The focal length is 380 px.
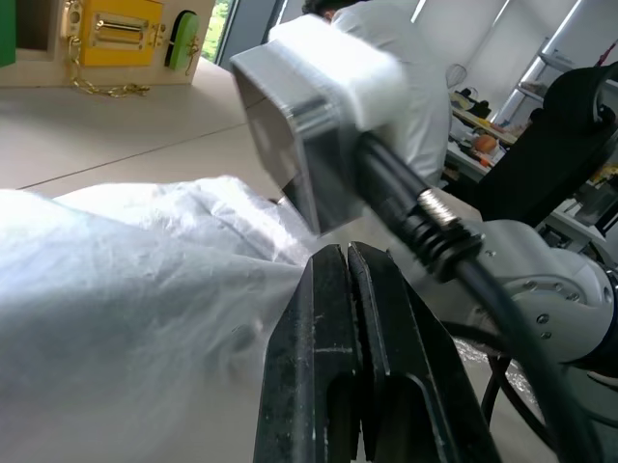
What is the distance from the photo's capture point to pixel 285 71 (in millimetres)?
102

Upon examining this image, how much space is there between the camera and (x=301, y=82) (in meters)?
0.10

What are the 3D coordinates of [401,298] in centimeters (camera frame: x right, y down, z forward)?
(1.7, 1.1, 6.9)

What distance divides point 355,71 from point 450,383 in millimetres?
75

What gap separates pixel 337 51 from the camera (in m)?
0.10

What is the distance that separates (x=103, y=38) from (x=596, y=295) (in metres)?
0.43

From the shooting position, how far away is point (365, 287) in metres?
0.07

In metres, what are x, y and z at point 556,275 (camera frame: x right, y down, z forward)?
(0.110, 0.018, 0.167)

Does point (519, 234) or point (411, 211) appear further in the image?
point (519, 234)

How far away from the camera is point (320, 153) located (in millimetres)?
97

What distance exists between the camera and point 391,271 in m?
0.07

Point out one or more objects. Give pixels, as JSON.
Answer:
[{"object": "fabric", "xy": [116, 289]}]

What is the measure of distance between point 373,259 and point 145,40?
433mm

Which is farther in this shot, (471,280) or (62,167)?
(62,167)

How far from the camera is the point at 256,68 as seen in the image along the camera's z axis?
10.5cm

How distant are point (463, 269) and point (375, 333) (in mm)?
29

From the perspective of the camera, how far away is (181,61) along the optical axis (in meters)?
0.47

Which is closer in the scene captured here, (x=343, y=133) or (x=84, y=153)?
(x=343, y=133)
